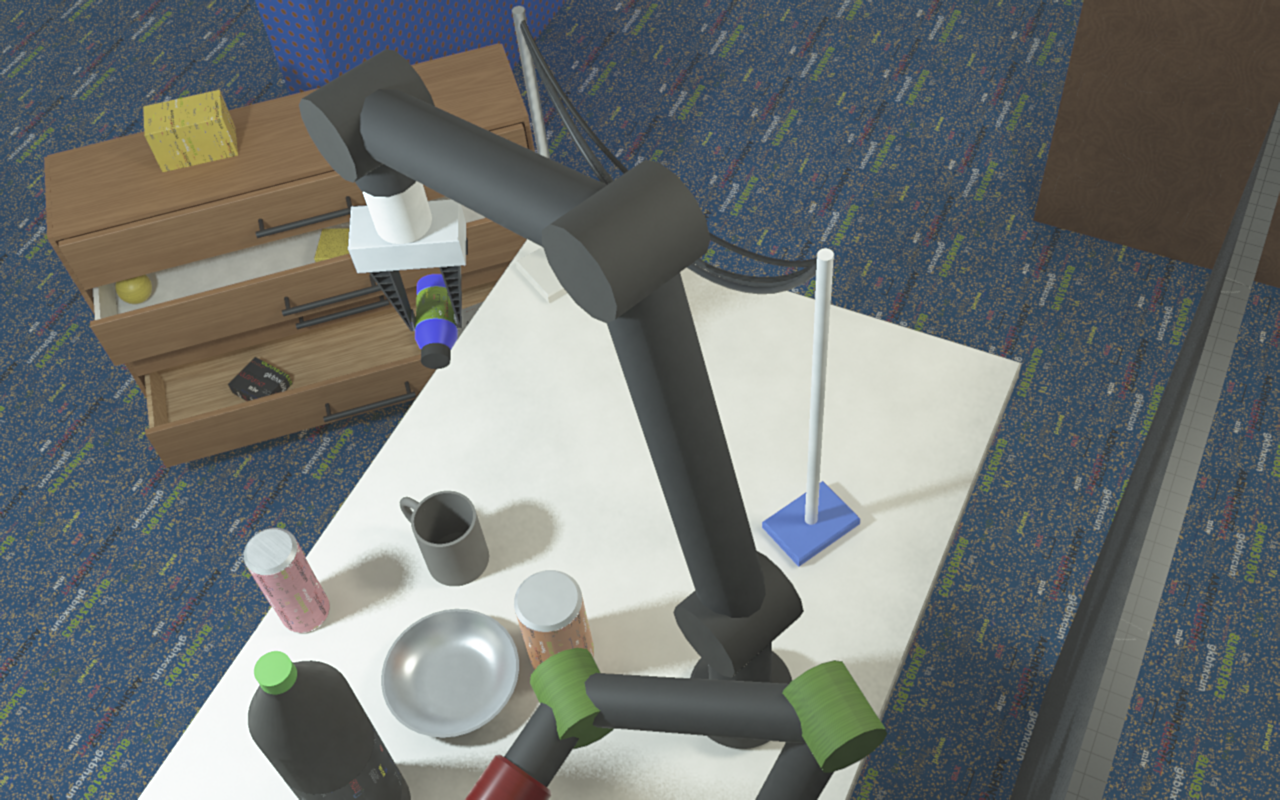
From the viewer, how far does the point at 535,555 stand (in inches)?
57.66

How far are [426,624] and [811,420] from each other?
451 millimetres

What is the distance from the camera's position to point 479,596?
1440mm

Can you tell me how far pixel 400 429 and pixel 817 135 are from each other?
157.3 centimetres

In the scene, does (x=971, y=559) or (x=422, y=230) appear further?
(x=971, y=559)

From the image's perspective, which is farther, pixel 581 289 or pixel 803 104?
pixel 803 104

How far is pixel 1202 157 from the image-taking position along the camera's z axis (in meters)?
2.395

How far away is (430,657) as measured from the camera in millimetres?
1397

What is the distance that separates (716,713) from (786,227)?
5.962 ft

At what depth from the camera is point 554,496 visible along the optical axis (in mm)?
1507

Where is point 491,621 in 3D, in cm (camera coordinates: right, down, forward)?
(-15.2, 22.7, 139.1)

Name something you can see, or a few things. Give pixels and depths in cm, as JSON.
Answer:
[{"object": "can", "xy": [551, 615], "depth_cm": 128.4}, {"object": "bottle", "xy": [435, 322], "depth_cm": 137.0}]

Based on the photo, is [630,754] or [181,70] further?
[181,70]

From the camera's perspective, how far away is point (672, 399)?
0.982 meters

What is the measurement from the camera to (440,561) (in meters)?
1.407

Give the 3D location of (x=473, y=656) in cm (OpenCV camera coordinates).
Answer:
(-17.1, 26.3, 139.5)

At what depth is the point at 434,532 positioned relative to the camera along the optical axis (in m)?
1.464

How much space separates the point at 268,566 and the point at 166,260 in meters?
0.977
